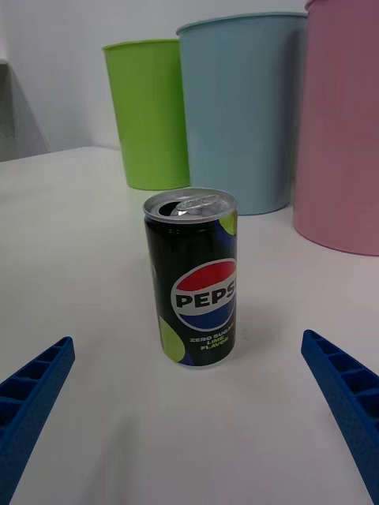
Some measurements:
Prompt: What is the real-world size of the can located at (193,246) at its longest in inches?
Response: 4.4 inches or so.

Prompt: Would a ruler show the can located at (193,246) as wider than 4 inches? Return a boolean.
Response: false

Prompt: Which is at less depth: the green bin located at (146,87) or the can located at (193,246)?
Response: The can is the nearer one.

